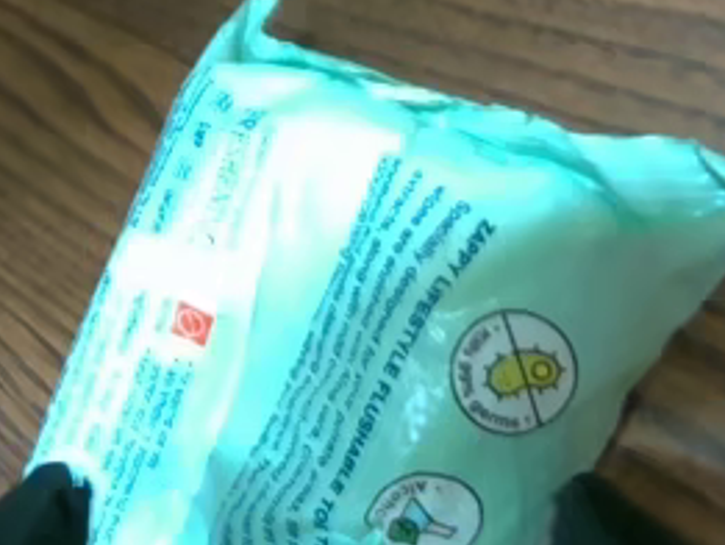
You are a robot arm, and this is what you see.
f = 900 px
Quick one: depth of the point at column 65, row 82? ~17.2 cm
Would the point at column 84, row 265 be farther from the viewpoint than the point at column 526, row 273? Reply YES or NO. YES
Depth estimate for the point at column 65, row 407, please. ~12.5 cm
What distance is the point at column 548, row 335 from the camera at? ~9.5 cm
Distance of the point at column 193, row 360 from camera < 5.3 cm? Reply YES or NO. NO
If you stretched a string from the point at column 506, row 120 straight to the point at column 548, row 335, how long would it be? ~2.5 cm
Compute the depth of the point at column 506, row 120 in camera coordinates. ~10.4 cm
